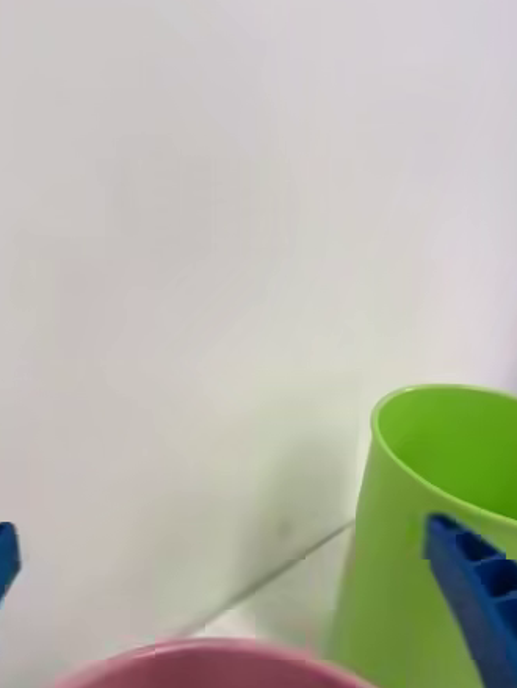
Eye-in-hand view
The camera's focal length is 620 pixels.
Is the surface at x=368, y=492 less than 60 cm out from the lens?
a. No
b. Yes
b
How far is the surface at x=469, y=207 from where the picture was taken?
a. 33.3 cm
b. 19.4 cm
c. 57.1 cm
c
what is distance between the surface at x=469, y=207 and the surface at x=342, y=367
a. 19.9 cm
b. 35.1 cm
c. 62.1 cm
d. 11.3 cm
a
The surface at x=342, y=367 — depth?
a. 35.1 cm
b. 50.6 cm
b
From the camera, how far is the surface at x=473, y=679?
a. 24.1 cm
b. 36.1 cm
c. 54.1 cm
b
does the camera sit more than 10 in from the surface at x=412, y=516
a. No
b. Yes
b
